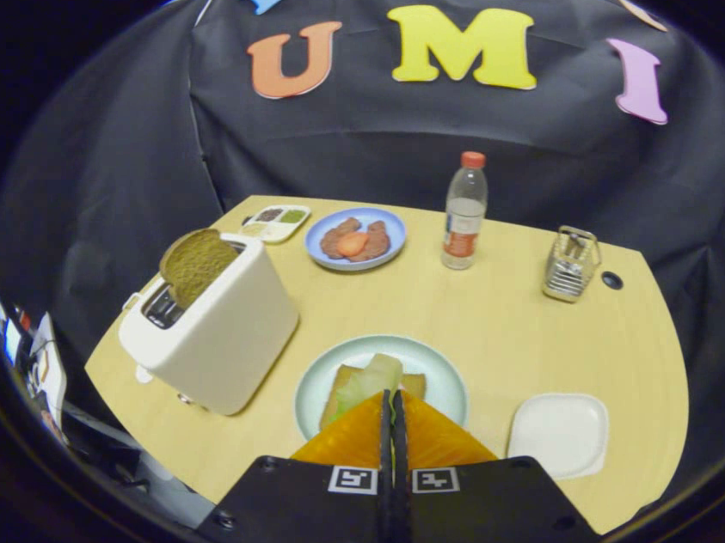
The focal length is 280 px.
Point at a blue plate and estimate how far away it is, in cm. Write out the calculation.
Position in the image: (366, 214)
Opposite edges: (306, 247), (405, 231)
Size in pixels = sqrt((405 - 306)^2 + (247 - 231)^2) = 100 px
Actual size: about 20.9 cm
Depth = focal length * actual size / size in pixels = 280 * 20.9 / 100 = 58.5 cm
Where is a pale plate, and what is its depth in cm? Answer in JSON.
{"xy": [423, 362], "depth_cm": 33.9}
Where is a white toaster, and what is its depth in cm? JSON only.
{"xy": [209, 347], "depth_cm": 23.2}
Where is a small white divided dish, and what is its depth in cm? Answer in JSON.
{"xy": [561, 420], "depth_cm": 25.8}
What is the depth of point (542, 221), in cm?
72.6
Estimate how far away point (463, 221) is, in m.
0.430
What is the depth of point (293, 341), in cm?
38.3
